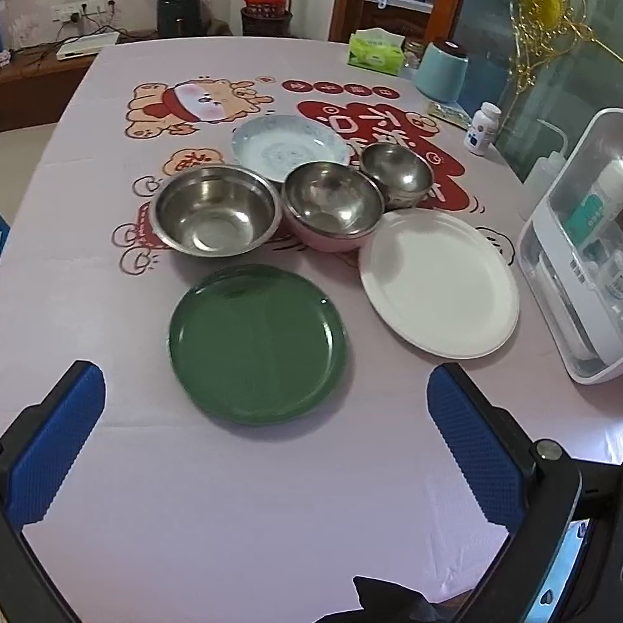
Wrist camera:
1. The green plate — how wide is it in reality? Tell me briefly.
Best guess: 6.9 inches.
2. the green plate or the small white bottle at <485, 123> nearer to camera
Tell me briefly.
The green plate, by the look of it.
